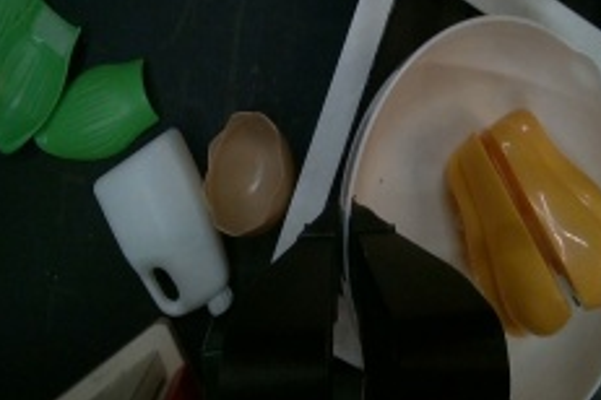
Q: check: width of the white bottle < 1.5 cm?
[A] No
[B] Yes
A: A
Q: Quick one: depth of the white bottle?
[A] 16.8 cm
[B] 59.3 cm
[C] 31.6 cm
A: A
